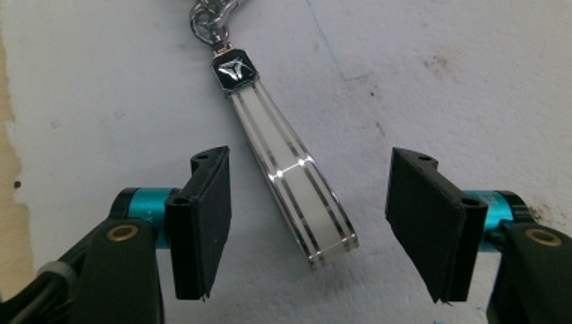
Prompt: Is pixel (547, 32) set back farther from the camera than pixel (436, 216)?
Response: yes

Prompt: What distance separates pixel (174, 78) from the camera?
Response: roughly 5.5 in

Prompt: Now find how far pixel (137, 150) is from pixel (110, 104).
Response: roughly 1.0 in

